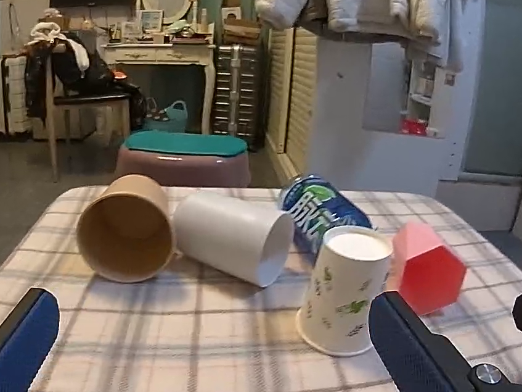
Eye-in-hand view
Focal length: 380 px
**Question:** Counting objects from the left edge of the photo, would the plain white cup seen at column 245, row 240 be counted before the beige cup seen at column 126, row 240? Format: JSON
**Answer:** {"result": "no"}

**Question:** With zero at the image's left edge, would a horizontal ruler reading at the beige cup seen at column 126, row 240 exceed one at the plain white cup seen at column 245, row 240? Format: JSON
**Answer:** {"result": "no"}

